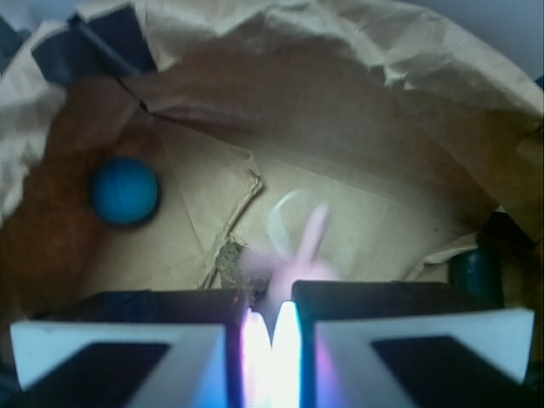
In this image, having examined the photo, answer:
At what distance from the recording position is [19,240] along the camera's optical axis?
0.143 metres

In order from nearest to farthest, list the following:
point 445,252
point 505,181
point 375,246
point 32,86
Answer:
point 32,86 → point 505,181 → point 445,252 → point 375,246

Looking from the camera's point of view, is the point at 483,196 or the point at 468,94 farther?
the point at 483,196

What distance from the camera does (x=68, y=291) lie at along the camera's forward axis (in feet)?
0.574

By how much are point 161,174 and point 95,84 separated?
0.070 meters

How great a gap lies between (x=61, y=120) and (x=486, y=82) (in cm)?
17.8

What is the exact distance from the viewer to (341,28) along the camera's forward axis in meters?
0.094

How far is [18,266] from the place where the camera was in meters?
0.144

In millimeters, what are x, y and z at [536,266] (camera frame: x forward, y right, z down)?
(128, 143, 30)

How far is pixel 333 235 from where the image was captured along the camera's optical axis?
173 millimetres

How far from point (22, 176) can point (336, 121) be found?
0.153m

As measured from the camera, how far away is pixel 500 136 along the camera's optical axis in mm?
96

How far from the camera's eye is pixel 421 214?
6.75 inches

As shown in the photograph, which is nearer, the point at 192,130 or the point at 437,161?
the point at 437,161

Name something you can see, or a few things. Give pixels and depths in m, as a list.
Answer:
- pink bunny [308, 241]: 0.173 m
- blue ball [123, 189]: 0.156 m

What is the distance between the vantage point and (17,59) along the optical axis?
8.6 cm

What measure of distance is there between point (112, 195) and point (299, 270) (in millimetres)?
116

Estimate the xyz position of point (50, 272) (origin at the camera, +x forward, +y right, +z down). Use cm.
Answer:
(16.6, -12.9, 4.0)
